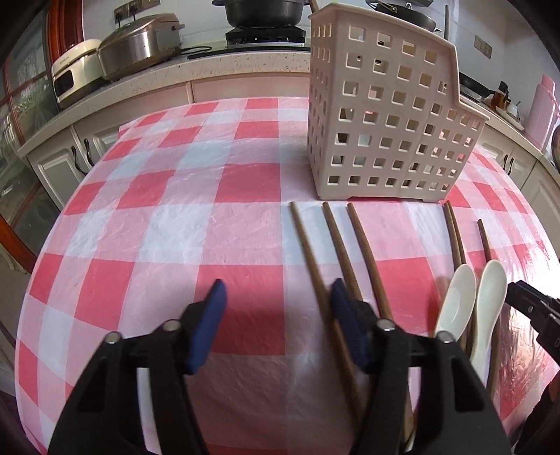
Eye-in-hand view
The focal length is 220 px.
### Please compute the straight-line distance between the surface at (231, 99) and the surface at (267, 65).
10.0 centimetres.

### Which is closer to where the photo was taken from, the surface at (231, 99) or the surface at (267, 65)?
The surface at (267, 65).

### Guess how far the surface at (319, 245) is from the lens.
15.0 centimetres.

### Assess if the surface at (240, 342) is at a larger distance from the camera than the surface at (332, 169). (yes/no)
No.

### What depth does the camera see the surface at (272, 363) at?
10.1 centimetres.

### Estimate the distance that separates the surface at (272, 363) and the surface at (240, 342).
2.2 centimetres.

